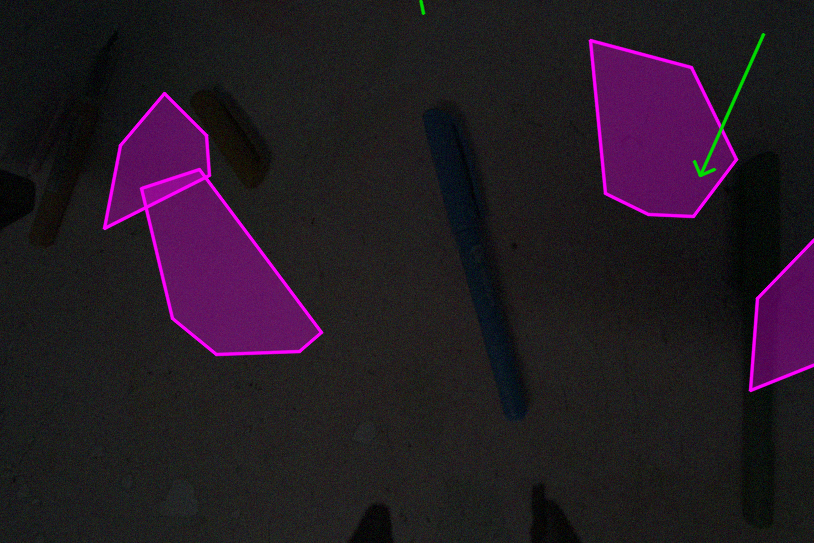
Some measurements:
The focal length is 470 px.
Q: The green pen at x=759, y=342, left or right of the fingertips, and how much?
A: That's 122 mm to the right.
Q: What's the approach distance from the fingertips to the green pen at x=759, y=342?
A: About 91 mm, forward only.
